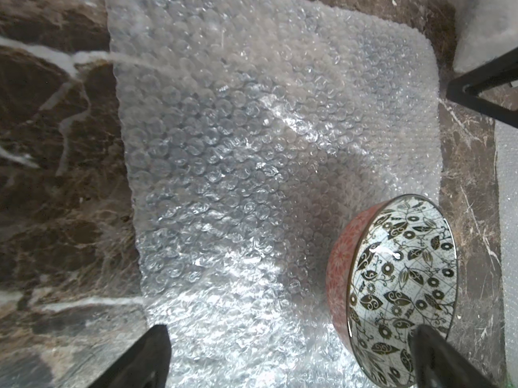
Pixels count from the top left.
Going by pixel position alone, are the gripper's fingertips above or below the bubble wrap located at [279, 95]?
below

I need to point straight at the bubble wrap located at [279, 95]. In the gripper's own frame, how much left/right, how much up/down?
left 0.7 cm, up 5.7 cm

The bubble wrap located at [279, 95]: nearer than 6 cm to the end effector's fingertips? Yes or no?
no

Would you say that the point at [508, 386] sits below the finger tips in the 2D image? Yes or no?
yes

